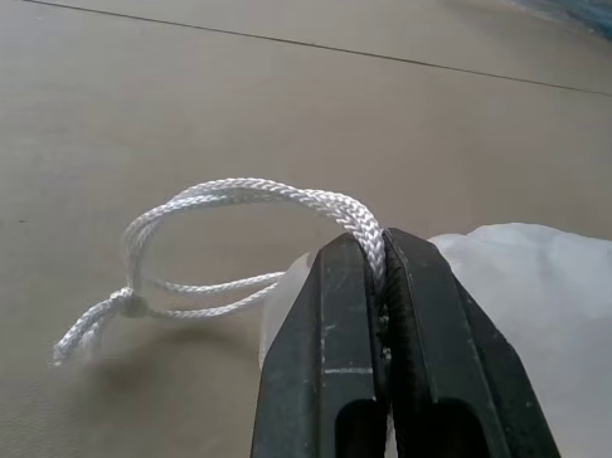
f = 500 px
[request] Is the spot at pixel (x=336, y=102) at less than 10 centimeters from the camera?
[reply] No
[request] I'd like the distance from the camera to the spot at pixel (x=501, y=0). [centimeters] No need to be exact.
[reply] 34 centimeters
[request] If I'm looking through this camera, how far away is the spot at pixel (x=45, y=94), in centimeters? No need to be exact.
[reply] 16 centimeters
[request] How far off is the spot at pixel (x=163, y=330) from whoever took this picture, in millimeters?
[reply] 125 millimeters
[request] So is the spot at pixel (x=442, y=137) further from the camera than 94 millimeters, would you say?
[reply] Yes
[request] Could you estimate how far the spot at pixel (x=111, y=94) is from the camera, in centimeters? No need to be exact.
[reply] 17 centimeters
